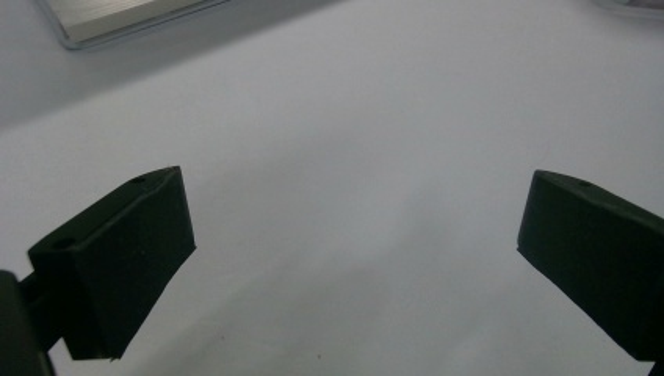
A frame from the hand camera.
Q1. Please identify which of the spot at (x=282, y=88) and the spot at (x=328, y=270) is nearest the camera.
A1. Should be the spot at (x=328, y=270).

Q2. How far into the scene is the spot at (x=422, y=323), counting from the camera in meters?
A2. Close to 0.126m.

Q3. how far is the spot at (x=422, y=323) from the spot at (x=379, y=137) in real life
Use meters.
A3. Straight line: 0.092m.

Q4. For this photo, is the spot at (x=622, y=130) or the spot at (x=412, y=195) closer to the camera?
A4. Going with the spot at (x=412, y=195).

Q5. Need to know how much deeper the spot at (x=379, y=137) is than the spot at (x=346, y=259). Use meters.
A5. Something like 0.038m.

